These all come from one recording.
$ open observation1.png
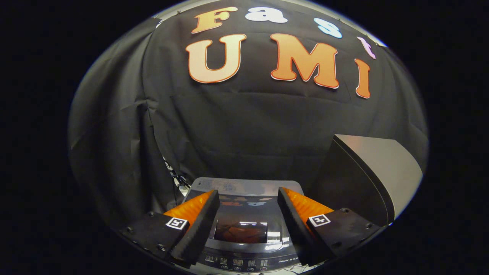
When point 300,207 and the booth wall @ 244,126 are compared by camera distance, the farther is the booth wall @ 244,126.
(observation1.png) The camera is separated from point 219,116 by 61.2 cm.
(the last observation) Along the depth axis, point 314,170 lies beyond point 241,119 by 9.3 cm.
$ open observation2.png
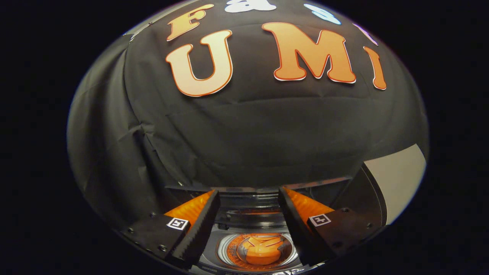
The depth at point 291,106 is 44.5 cm.
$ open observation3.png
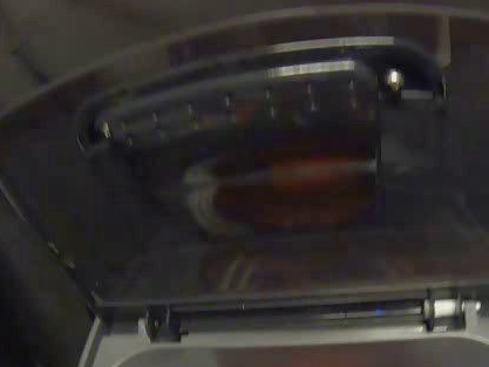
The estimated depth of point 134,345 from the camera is 31.6 cm.
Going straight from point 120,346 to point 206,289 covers 11.6 cm.
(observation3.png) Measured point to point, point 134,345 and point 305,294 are 17.4 cm apart.
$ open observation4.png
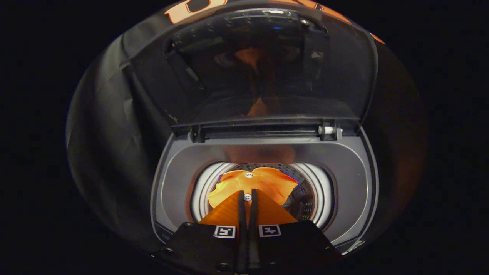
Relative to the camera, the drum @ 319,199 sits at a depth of 17.0 cm.
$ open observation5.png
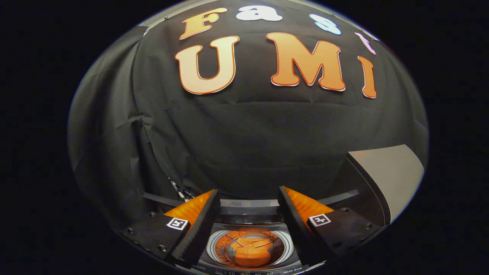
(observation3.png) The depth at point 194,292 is 31.2 cm.
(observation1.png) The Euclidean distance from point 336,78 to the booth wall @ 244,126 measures 59.2 cm.
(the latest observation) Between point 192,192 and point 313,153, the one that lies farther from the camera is point 192,192.
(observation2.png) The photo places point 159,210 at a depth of 47.3 cm.
